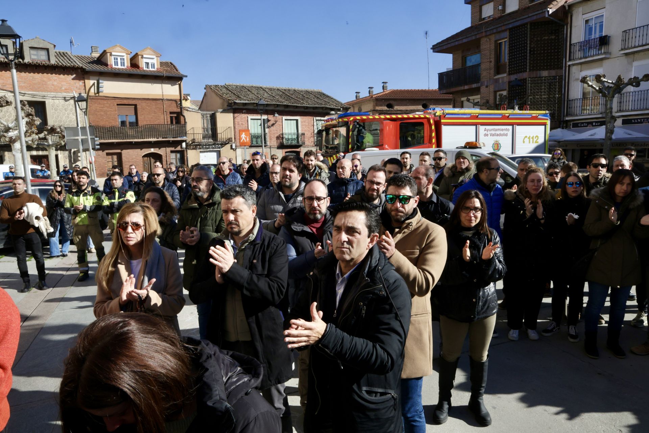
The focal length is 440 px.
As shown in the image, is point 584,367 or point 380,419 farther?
point 584,367

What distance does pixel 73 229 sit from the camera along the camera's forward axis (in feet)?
24.2

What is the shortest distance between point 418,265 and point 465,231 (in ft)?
2.89

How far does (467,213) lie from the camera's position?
3.40 metres

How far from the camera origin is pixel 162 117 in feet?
110

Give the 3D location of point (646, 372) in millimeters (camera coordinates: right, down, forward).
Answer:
(2908, 1409, 3955)

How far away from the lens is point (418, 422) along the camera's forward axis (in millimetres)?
2777

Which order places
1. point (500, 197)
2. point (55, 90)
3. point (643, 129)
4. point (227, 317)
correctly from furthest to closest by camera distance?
1. point (55, 90)
2. point (643, 129)
3. point (500, 197)
4. point (227, 317)

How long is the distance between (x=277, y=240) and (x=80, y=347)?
1.86 metres

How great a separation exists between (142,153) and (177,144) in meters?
2.81

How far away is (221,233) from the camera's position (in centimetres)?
327

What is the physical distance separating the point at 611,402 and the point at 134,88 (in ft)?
115

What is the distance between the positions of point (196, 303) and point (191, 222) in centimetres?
185

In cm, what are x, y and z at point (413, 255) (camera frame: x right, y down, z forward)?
(58, 25, 286)

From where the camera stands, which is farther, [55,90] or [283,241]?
[55,90]

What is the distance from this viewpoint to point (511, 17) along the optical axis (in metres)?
24.9

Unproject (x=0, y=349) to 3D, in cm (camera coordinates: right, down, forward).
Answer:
(-146, 60, 197)

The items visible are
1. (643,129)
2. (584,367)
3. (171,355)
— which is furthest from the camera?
(643,129)

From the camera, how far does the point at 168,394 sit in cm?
129

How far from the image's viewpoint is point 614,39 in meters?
21.6

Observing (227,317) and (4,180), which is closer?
(227,317)

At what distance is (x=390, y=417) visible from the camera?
7.07ft

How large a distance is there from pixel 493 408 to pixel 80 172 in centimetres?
682
